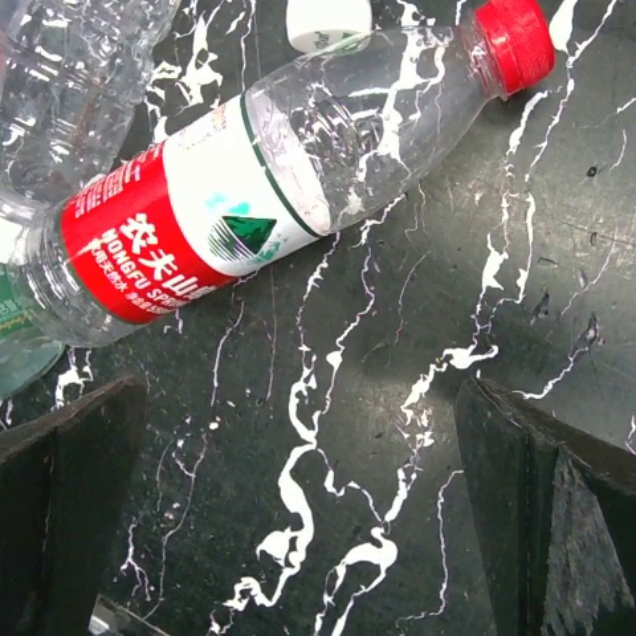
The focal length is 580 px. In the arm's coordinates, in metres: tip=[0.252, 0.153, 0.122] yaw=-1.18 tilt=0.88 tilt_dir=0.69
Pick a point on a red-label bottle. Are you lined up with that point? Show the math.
Red-label bottle: pixel (192, 212)
Spot straight below the gripper: (390, 350)
Gap right in the image: about -0.059 m
Gap up in the image: about 0.054 m
Image right, in the arm's axes = (cos(yaw), sin(yaw)) = (cos(-1.18), sin(-1.18)) = (0.381, -0.925)
Image up, in the arm's axes = (-sin(yaw), cos(yaw)) = (0.925, 0.381)
Move = gap right * image right + gap up * image up = -0.059 * (0.381, -0.925) + 0.054 * (0.925, 0.381) = (0.027, 0.075) m
New position = tip + move = (0.252, 0.153) + (0.027, 0.075) = (0.279, 0.228) m
Distance to move = sqrt(0.027^2 + 0.075^2) = 0.080 m
Lined up (within 0.02 m)? 0.080 >= 0.02, so no
